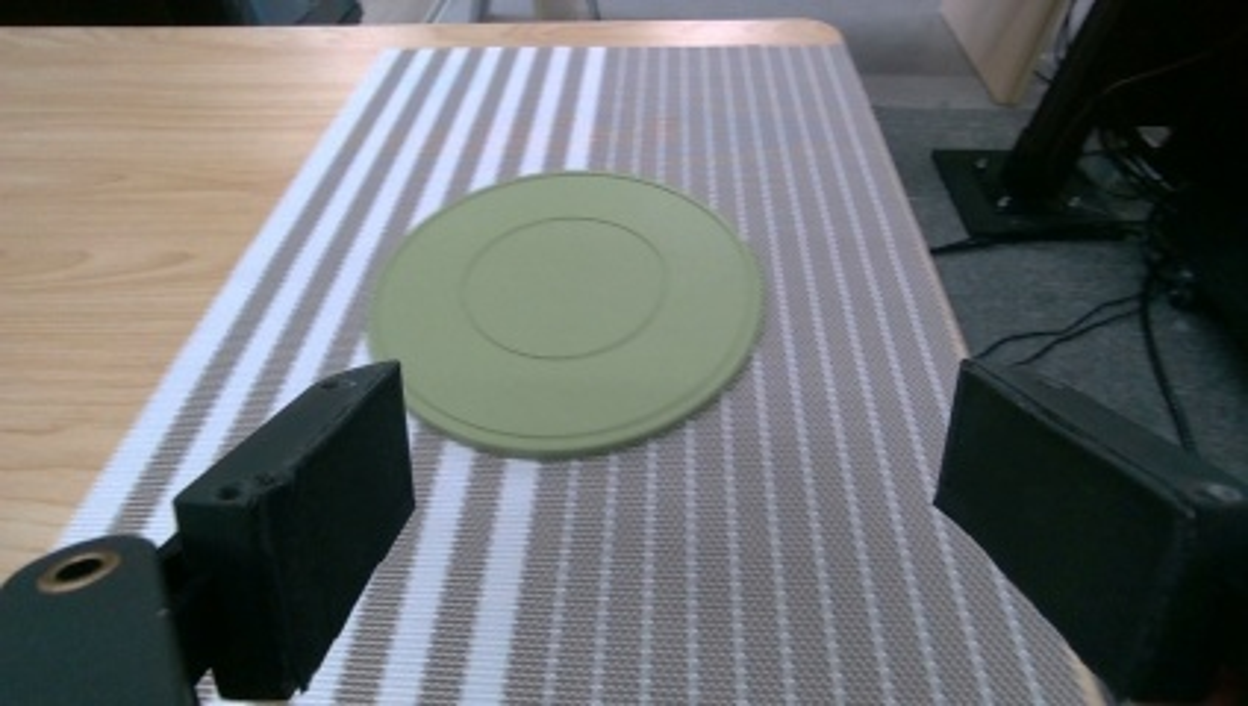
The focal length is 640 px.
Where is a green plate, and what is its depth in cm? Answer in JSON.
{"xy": [566, 316], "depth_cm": 25.4}
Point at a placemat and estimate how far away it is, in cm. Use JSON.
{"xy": [725, 566], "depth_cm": 19.1}
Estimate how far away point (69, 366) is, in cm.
25.1
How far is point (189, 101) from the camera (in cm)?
38.8
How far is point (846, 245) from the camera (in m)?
0.282
